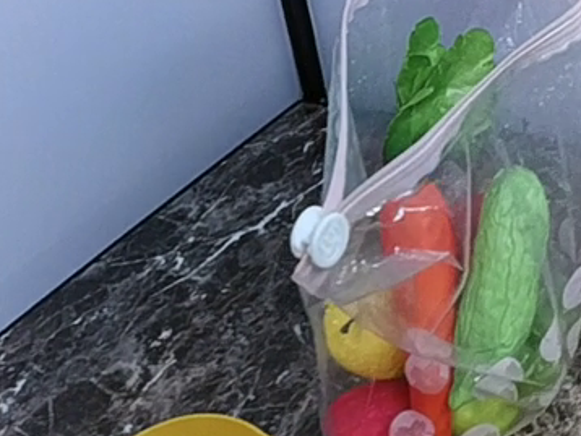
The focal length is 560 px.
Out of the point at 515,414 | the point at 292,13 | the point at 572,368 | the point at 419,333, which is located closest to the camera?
the point at 419,333

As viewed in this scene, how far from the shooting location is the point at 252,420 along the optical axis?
42.1 centimetres

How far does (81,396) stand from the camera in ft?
1.530

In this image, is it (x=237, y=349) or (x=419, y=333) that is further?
(x=237, y=349)

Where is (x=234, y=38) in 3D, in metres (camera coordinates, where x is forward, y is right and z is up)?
(0.772, -0.078, 0.260)

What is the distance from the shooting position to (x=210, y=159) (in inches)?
31.08

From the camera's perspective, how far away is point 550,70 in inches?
7.76

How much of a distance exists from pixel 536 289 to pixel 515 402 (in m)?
0.073

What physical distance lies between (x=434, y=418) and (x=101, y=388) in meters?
0.311

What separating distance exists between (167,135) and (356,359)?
485 millimetres

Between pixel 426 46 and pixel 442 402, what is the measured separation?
0.634 ft

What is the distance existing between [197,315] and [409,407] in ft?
0.912

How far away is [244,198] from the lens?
0.681 m

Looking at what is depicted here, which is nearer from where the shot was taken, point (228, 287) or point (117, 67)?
point (228, 287)

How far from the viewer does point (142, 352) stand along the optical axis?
1.644 ft

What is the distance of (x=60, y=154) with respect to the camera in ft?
1.969

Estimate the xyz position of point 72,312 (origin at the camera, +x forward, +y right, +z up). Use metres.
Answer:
(0.566, -0.234, -0.104)

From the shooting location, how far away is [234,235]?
0.622 metres

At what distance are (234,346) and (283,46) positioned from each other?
536 millimetres

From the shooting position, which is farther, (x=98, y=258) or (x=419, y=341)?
(x=98, y=258)

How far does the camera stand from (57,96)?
580mm

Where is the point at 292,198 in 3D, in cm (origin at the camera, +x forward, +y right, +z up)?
(65.9, 0.3, 2.3)

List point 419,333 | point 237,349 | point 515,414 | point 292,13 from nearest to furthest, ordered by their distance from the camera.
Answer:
point 419,333
point 515,414
point 237,349
point 292,13
